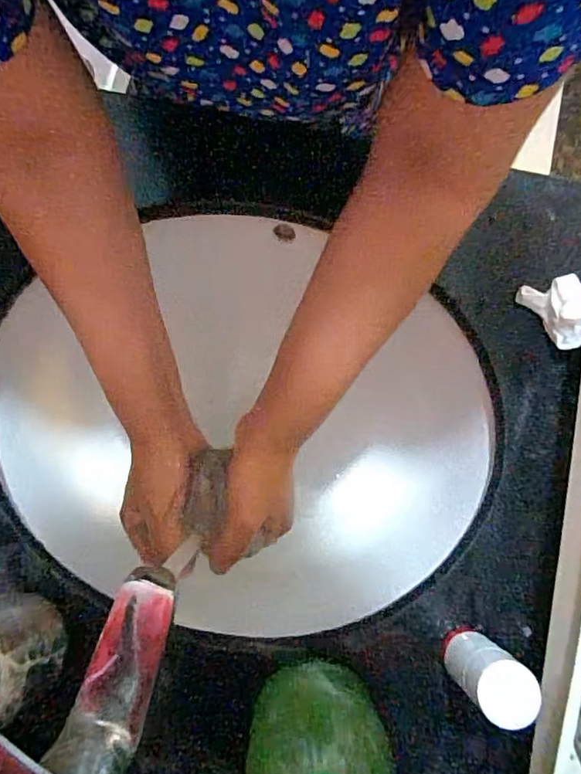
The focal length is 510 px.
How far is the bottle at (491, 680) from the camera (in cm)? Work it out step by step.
Edges: (451, 630), (533, 724)
Actual size: about 7.9 cm
Apparent size = sqrt((533 - 451)^2 + (724 - 630)^2) = 125 px
Depth = focal length * actual size / apparent size = 510 * 7.9 / 125 = 32.2 cm
